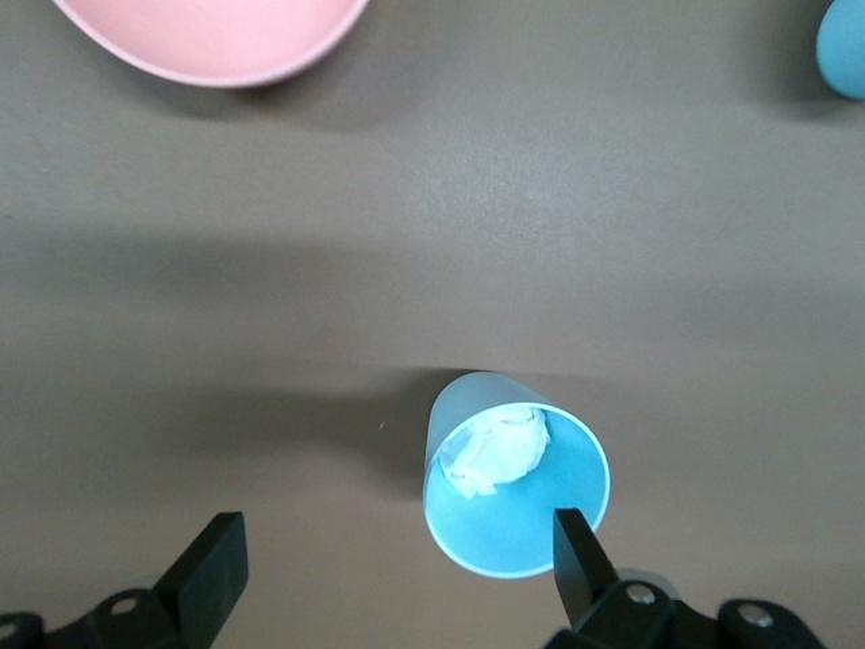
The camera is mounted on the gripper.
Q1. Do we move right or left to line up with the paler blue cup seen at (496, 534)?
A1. right

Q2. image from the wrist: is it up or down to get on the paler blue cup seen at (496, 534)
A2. down

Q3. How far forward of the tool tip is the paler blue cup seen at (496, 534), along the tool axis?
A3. 0.070 metres

